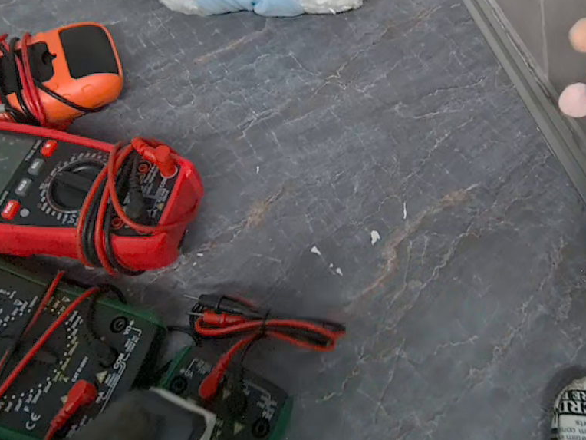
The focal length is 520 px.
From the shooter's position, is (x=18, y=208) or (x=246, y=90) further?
(x=246, y=90)

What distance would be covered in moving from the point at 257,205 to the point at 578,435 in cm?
27.3

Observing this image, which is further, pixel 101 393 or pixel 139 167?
pixel 139 167

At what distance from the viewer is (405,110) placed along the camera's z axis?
0.46m

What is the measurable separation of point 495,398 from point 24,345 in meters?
0.30

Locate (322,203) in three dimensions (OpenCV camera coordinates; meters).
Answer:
(0.027, -0.014, 0.430)

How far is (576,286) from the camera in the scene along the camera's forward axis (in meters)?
0.38

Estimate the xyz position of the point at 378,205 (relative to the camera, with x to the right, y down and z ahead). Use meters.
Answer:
(0.072, -0.012, 0.425)

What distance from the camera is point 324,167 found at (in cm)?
44.5

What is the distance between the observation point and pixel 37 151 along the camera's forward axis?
16.23 inches

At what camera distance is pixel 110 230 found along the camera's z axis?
0.37 meters

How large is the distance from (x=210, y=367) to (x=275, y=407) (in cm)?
4.7

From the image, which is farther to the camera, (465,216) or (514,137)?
(514,137)

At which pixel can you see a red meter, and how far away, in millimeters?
(51, 191), 395 millimeters

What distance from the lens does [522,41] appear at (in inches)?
21.75

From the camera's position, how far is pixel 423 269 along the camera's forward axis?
39.8cm

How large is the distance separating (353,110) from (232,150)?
111 mm

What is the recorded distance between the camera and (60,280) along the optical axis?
0.39 m
